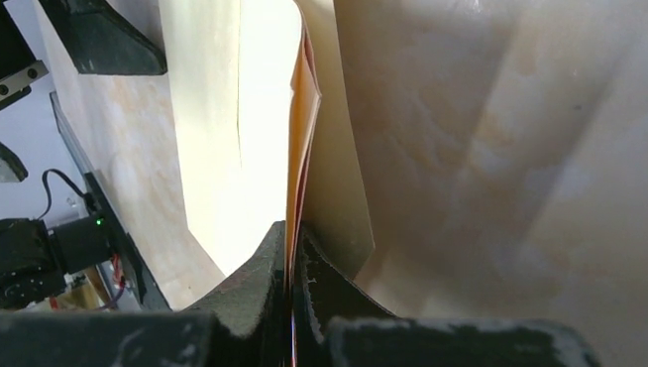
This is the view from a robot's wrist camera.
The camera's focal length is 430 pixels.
Input: Any idea how far point 121,289 is from point 627,7 in cm?
Output: approximately 63.7 centimeters
Input: Any idea how far point 7,184 is from point 151,194 in cm?
Output: approximately 56.5 centimeters
Input: Any idea how far point 198,78 is from point 455,157 in cm?
Output: approximately 14.0 centimeters
Input: Which one is more in the foreground, point 7,184 or point 151,194?
Output: point 151,194
Input: What is the depth value of point 455,157 in cm?
Output: approximately 10.1 centimeters
Input: quick check: point 330,116 or point 121,289 closer to cam?
Output: point 330,116
